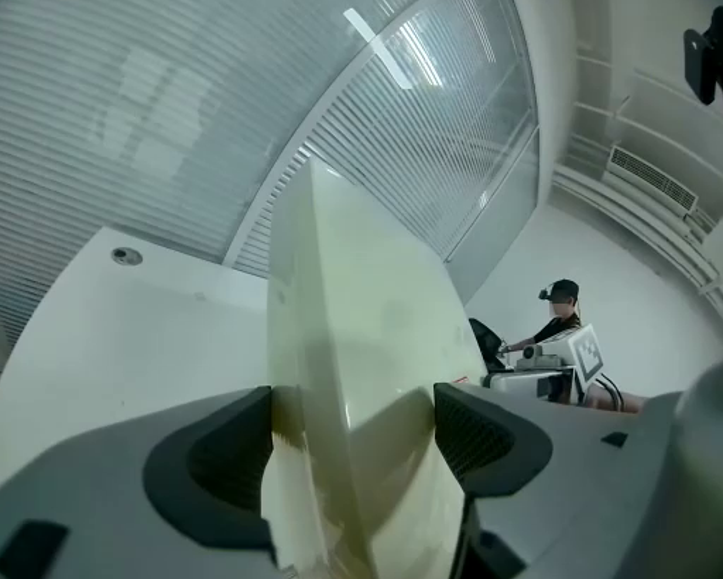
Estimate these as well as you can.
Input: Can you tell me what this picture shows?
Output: A gripper holds a glossy, pale cream object close to the camera in a white room with striped glass panels, while a person in a dark cap works in the background.
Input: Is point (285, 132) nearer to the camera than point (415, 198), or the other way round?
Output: Point (285, 132).
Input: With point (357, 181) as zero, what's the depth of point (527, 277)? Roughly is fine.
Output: 1180 mm.
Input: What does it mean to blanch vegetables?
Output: Boil briefly, then cool in ice water
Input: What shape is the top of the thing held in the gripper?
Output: It narrows upward to an angular, peaked top.
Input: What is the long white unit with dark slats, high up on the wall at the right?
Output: An air conditioner
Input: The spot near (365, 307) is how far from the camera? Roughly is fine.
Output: 94 mm.
